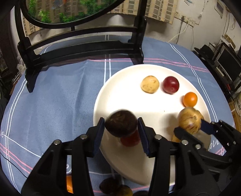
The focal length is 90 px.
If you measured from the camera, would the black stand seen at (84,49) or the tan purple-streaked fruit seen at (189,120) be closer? The tan purple-streaked fruit.
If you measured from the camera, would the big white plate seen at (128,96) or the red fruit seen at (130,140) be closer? The red fruit.
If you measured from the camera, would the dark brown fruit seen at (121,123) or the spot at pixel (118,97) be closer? The dark brown fruit seen at (121,123).
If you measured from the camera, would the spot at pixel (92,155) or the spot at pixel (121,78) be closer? The spot at pixel (92,155).
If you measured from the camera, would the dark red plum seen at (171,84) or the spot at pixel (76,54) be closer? The dark red plum seen at (171,84).
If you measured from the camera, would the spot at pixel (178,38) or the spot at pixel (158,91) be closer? The spot at pixel (158,91).
